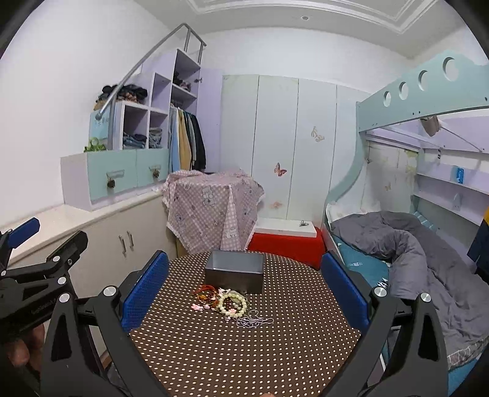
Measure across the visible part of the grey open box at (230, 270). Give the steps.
Real size ≈ 13.6 cm
Edge pixels: (204, 267), (263, 274)
Apparent size = √((263 − 204)² + (274 − 267)²) = 59 px
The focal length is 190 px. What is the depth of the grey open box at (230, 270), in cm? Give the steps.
Distance from the camera = focal length × real size ÷ apparent size = 190 × 13.6 ÷ 59 = 43.8 cm
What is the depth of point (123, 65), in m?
0.980
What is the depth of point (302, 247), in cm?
153.6
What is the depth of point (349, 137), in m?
1.557
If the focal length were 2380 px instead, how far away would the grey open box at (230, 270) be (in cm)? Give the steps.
Distance from the camera = focal length × real size ÷ apparent size = 2380 × 13.6 ÷ 59 = 548.6 cm
